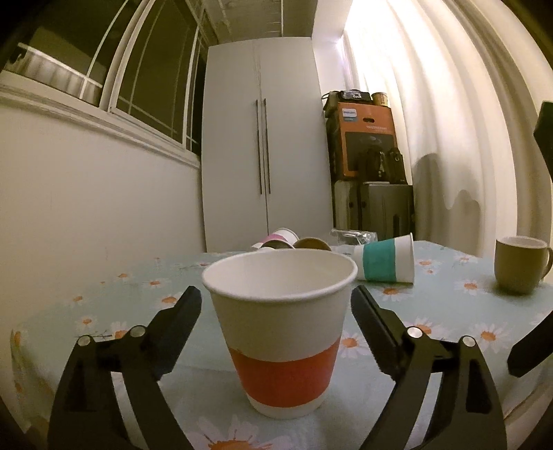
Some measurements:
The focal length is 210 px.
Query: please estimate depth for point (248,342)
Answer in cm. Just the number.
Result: 7.6
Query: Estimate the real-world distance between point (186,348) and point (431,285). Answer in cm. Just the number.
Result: 31.9
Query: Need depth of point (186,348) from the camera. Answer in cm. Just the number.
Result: 16.0
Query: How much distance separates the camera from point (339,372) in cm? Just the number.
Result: 12.8
